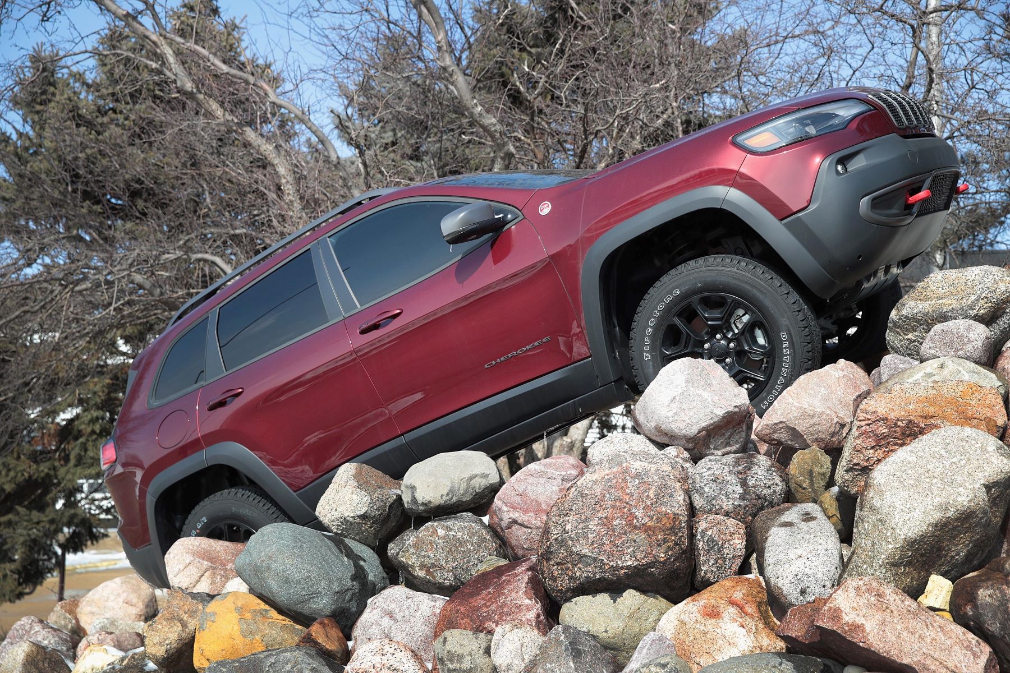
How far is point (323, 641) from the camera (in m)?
3.453
